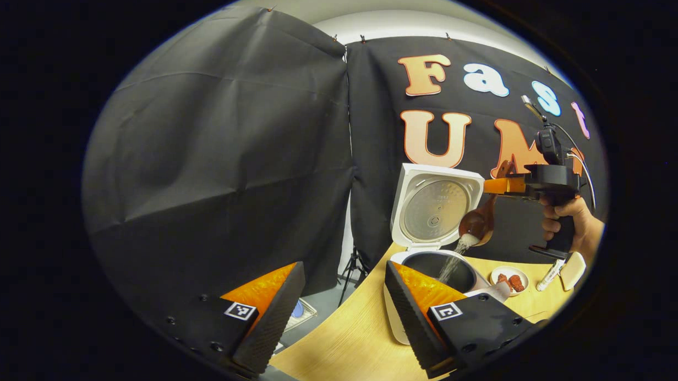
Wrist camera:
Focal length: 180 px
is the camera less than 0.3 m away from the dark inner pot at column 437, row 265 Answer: no
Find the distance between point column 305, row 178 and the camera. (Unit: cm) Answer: ~67 cm
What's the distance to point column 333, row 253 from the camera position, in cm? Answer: ~106 cm
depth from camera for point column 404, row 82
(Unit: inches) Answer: ~27 in
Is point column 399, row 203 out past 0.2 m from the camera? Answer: yes
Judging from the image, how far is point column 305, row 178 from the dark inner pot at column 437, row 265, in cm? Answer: ~57 cm
